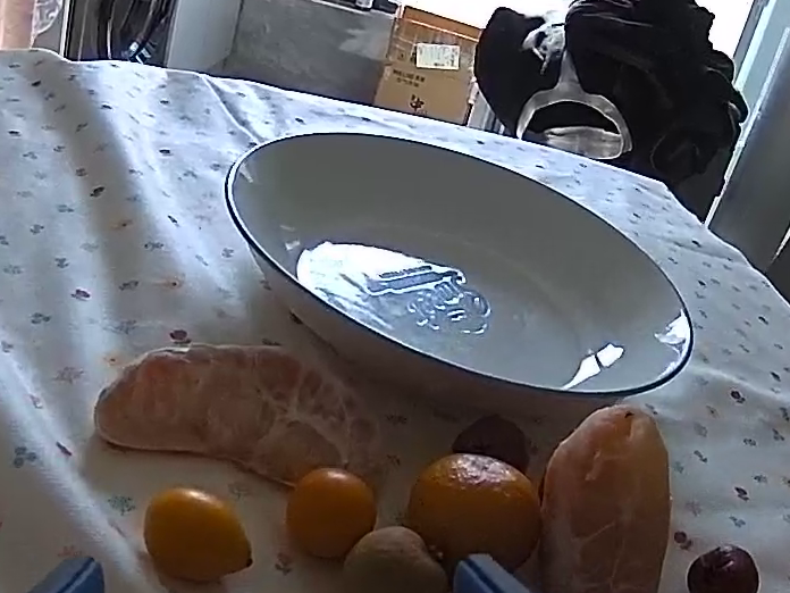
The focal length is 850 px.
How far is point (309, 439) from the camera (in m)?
0.26
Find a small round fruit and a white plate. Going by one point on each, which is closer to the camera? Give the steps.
Small round fruit: at (194, 537), depth ≈ 21.6 cm
White plate: at (465, 282), depth ≈ 38.4 cm
Compare the depths: 21.6 < 38.4
Closer to the camera: small round fruit
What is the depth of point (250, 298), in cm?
33.6
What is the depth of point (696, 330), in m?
0.42
